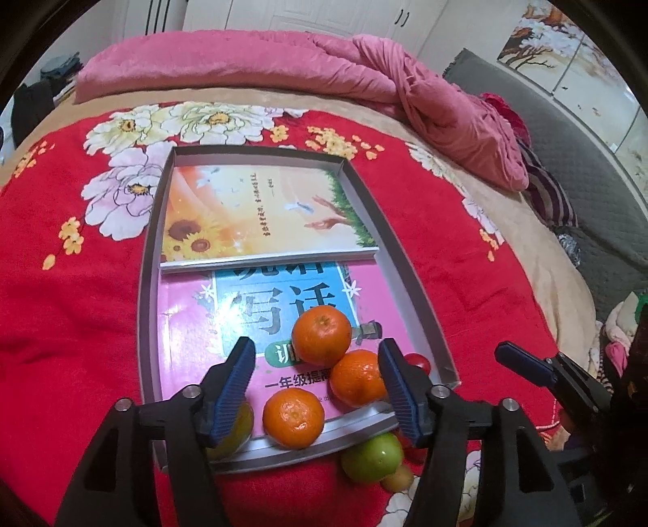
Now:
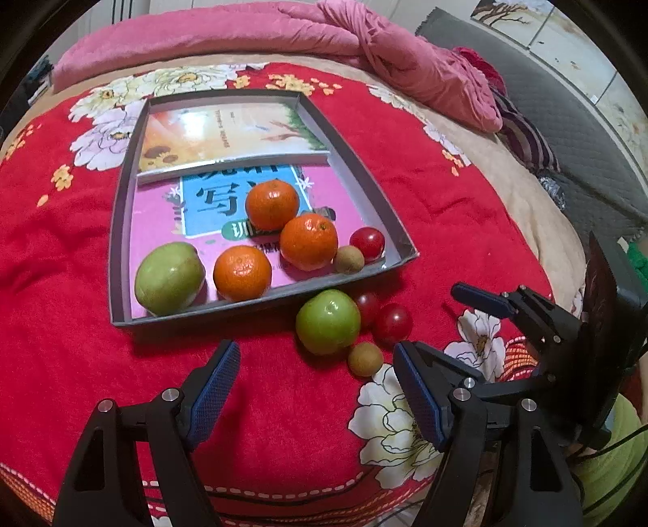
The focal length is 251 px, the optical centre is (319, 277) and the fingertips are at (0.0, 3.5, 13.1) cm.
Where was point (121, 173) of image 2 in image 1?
[143, 257]
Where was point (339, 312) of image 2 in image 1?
[388, 460]
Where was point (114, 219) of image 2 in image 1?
[140, 326]
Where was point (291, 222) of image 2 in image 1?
[344, 361]
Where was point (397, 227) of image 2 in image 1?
[443, 351]
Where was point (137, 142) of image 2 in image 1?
[160, 210]
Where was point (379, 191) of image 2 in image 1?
[430, 308]
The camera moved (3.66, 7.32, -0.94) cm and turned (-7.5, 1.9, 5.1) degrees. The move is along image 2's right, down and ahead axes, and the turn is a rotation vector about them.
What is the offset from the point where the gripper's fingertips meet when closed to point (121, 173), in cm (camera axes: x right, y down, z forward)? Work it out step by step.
Same point in image 1: (143, 257)
Lens distortion: too large to triangulate
Depth: about 14.7 cm
Right of the camera: about -16.6 cm
Down from the camera: about -8.7 cm
Offset = (right, down, depth) - fingertips = (-16.6, -8.7, 14.7) - (0.0, 3.5, 13.1) = (-16.6, -12.2, 1.6) cm
Is that point where the fingertips would close? no
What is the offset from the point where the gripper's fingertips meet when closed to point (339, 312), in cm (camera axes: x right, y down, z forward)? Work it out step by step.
Same point in image 1: (388, 460)
Lens distortion: too large to triangulate
Depth: about 14.8 cm
Right of the camera = (x - centre x) * depth / focal length = (339 - 319) * 14.8 / 251 = 1.2 cm
Down from the camera = (y - centre y) * depth / focal length = (312 - 277) * 14.8 / 251 = 2.1 cm
Offset = (right, down, depth) - fingertips = (1.2, 2.1, 14.8) - (0.0, 3.5, 13.1) = (1.2, -1.4, 1.7) cm
Is that point where the fingertips would close? no
